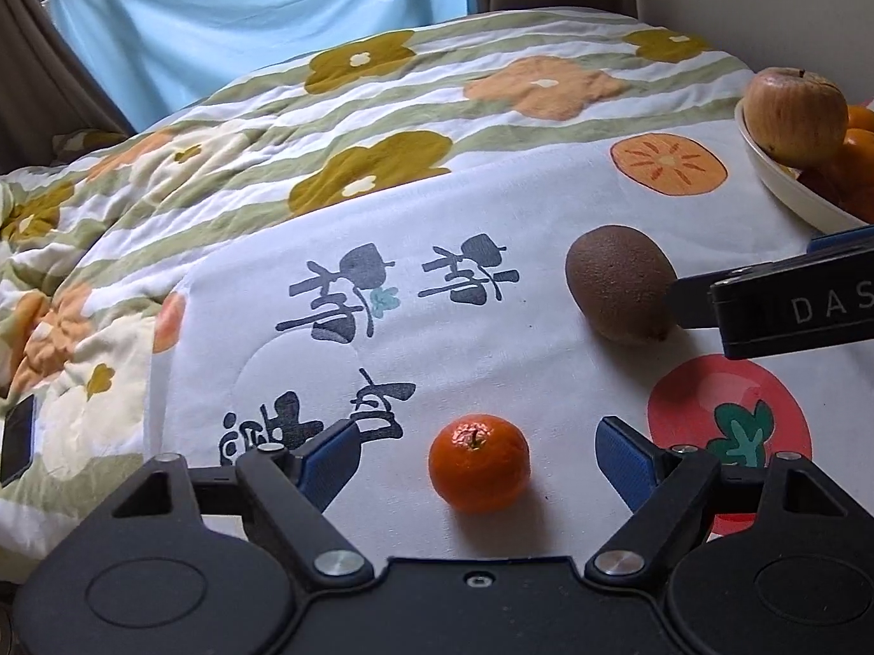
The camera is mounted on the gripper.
Is the tangerine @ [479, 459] too wide relative to a 7 cm gripper opening?
A: Yes
B: No
B

From the camera's view, compared with the apple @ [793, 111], is the kiwi right or left?
A: right
B: left
B

Compared with the tangerine, which side is the apple on in the image, left or right?
A: left
B: right
B

In the image, does the apple appear up or down from the tangerine?
A: down
B: up
B

On the screen, to get to the tangerine, which vertical direction does the kiwi need to take?
A: down
B: up
A

